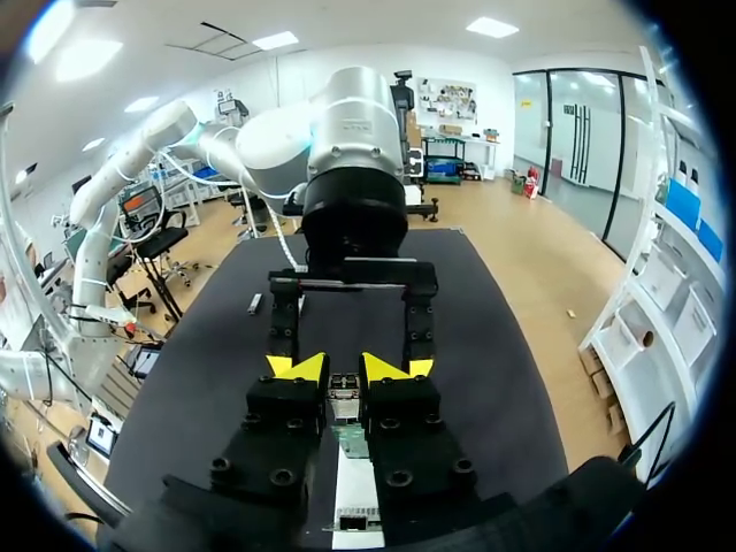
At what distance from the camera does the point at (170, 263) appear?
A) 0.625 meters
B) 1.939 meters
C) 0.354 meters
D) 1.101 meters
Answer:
B
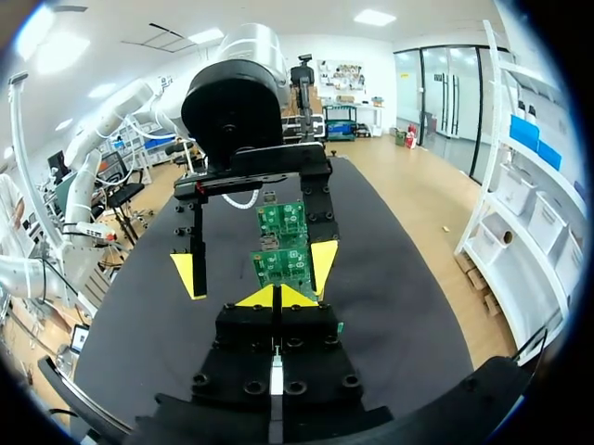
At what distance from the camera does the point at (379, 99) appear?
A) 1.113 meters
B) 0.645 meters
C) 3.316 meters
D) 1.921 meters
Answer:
C
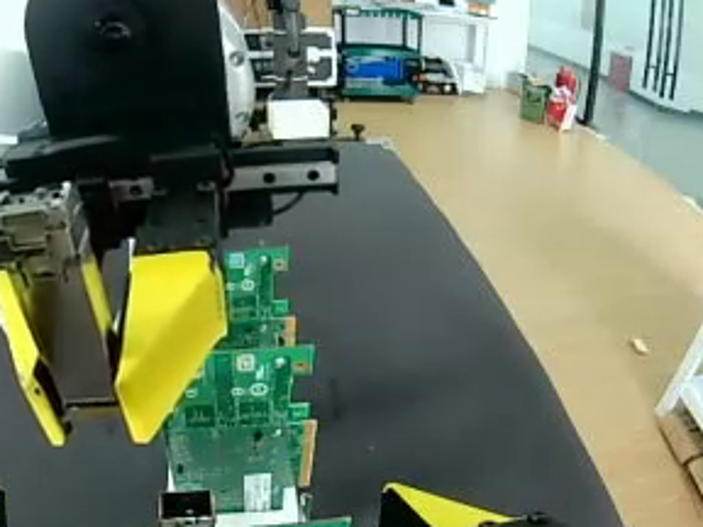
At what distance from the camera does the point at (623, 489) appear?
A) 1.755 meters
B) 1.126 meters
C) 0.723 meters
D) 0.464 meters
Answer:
B
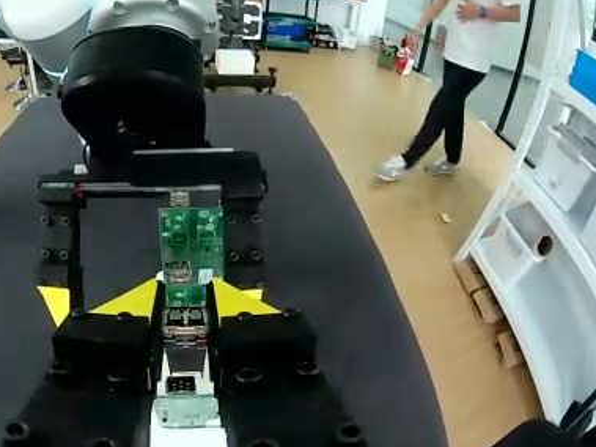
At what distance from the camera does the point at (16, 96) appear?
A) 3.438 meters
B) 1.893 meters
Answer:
B
